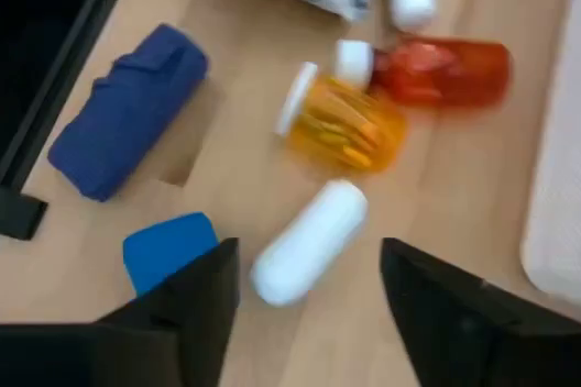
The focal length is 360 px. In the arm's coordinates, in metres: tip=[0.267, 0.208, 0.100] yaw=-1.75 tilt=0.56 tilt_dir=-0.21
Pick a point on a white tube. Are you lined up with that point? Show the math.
White tube: pixel (291, 265)
Going straight down, the gripper lands at: (292, 257)
Error right in the picture ≈ 0.000 m
Error up in the picture ≈ -0.004 m
Picture right, in the arm's axes = (cos(yaw), sin(yaw)) = (cos(-1.75), sin(-1.75)) = (-0.178, -0.984)
Picture up, in the arm's axes = (-sin(yaw), cos(yaw)) = (0.984, -0.178)
Move = error right × picture right + error up × picture up = 0.000 × (-0.178, -0.984) + (-0.004) × (0.984, -0.178) = (-0.004, 0.001) m
Target = tip + move = (0.267, 0.208) + (-0.004, 0.001) = (0.263, 0.209) m
Distance to move = √((-0.004)² + 0.001²) = 0.004 m
Lined up (within 0.02 m)? 0.004 < 0.02, so yes
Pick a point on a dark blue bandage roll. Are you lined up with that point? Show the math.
Dark blue bandage roll: pixel (139, 97)
Going straight down, the gripper lands at: (292, 257)
Error right in the picture ≈ -0.080 m
Error up in the picture ≈ 0.080 m
Picture right, in the arm's axes = (cos(yaw), sin(yaw)) = (cos(-1.75), sin(-1.75)) = (-0.178, -0.984)
Picture up, in the arm's axes = (-sin(yaw), cos(yaw)) = (0.984, -0.178)
Move = error right × picture right + error up × picture up = -0.080 × (-0.178, -0.984) + 0.080 × (0.984, -0.178) = (0.093, 0.064) m
Target = tip + move = (0.267, 0.208) + (0.093, 0.064) = (0.360, 0.272) m
Distance to move = √(0.093² + 0.064²) = 0.113 m
Lined up (within 0.02 m)? 0.113 ≥ 0.02, so no
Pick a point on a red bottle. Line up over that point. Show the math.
Red bottle: pixel (435, 73)
Going straight down, the gripper lands at: (292, 257)
Error right in the picture ≈ 0.084 m
Error up in the picture ≈ 0.107 m
Picture right, in the arm's axes = (cos(yaw), sin(yaw)) = (cos(-1.75), sin(-1.75)) = (-0.178, -0.984)
Picture up, in the arm's axes = (-sin(yaw), cos(yaw)) = (0.984, -0.178)
Move = error right × picture right + error up × picture up = 0.084 × (-0.178, -0.984) + 0.107 × (0.984, -0.178) = (0.090, -0.102) m
Target = tip + move = (0.267, 0.208) + (0.090, -0.102) = (0.357, 0.106) m
Distance to move = √(0.090² + (-0.102)²) = 0.136 m
Lined up before moving (within 0.02 m)? 0.136 ≥ 0.02, so no
